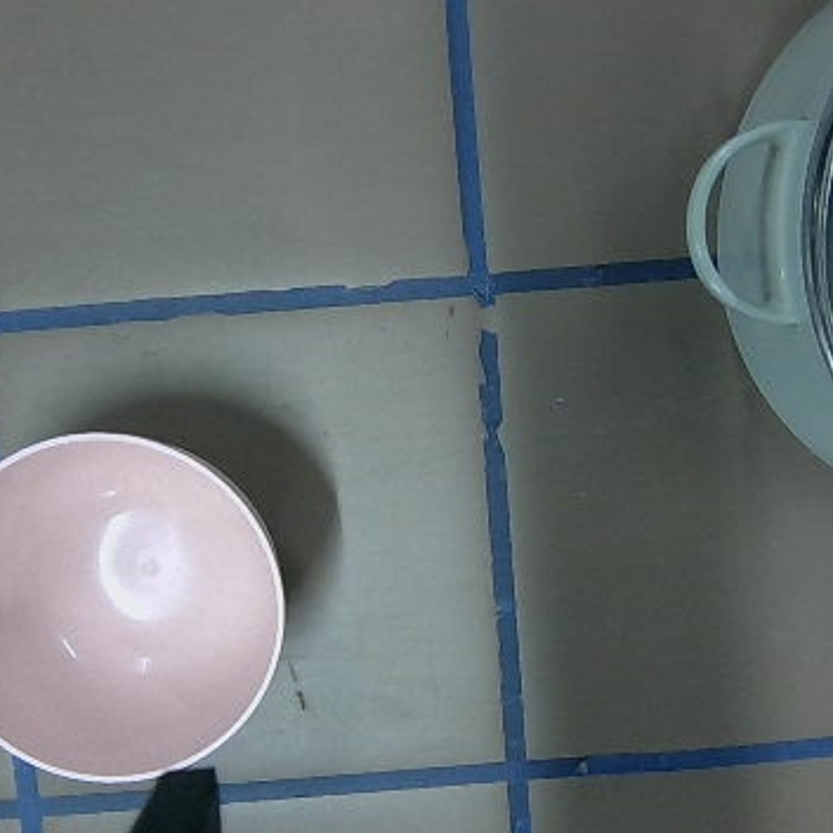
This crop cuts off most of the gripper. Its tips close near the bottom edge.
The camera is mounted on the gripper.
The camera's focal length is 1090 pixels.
- I'm trying to aim at the pot handle — tell me the sideways and up/down shift.
A) left: 4.0 inches, up: 4.9 inches
B) right: 4.0 inches, down: 4.9 inches
C) left: 4.0 inches, down: 4.9 inches
D) right: 4.0 inches, up: 4.9 inches
- D)
- What is the depth gap between the gripper fingertips and the pot handle, along the approach direction only?
A) 13.7 inches
B) 9.6 inches
C) 19.5 inches
- B)
